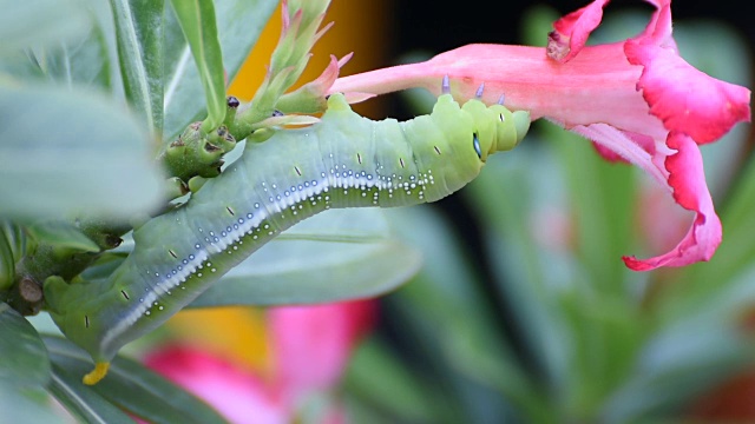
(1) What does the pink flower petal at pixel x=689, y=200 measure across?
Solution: 0.017 meters
